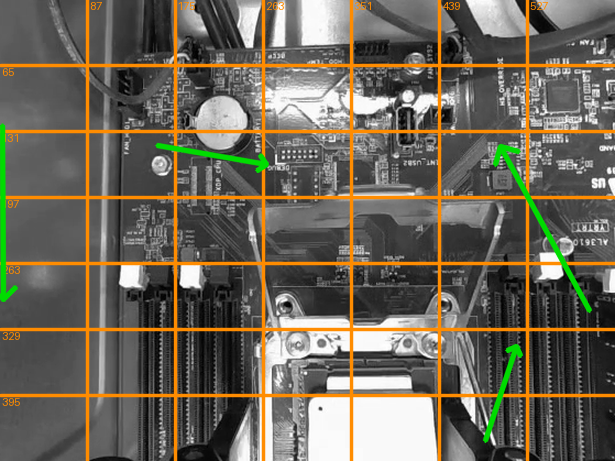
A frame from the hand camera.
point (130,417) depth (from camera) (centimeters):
15.7
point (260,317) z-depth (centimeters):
15.8
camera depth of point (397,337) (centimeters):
14.8
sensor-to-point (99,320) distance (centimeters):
15.4
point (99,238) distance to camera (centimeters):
15.5
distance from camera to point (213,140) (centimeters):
15.7
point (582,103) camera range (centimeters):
15.3
